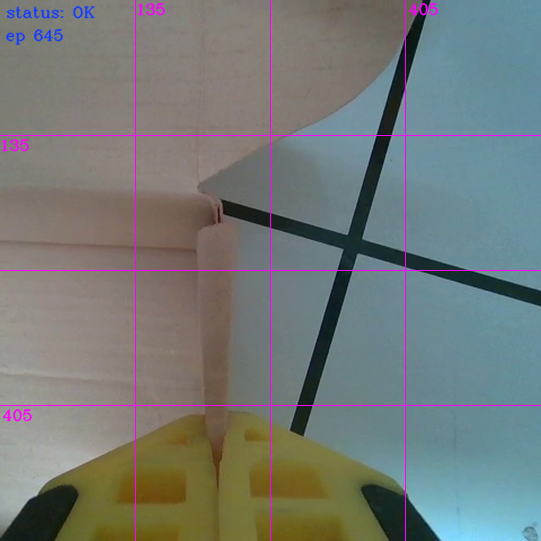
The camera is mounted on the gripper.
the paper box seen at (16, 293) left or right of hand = Left
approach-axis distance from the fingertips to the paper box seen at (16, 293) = 1.6 in
